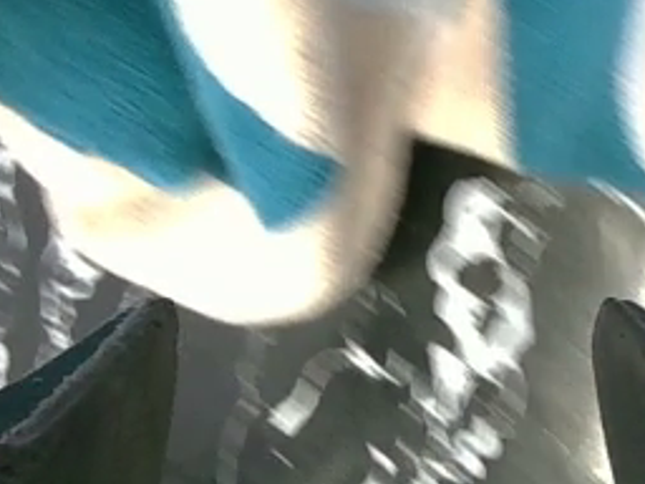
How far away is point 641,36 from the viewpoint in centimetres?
16.1

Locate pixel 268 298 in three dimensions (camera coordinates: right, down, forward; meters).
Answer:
(-0.013, 0.014, 0.245)

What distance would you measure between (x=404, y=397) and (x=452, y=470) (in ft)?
0.070

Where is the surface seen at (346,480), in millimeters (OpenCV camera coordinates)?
(7, 62, 263)

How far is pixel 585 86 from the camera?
0.564 feet

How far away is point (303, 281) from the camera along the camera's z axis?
0.237m

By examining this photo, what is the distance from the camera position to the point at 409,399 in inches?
9.70

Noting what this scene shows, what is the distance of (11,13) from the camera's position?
0.631ft

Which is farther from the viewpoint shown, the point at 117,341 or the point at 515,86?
the point at 515,86

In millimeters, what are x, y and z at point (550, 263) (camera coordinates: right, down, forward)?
(50, 5, 216)

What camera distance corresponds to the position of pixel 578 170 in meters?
0.178

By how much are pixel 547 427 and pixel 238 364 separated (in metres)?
0.100

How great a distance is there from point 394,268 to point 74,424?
14.9cm

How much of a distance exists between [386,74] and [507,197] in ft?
0.128

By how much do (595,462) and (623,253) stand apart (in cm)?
4.7

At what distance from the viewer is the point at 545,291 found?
217 mm

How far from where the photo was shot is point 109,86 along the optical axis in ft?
0.665

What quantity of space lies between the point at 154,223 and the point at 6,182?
12.3 cm

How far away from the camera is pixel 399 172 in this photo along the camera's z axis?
0.776 ft
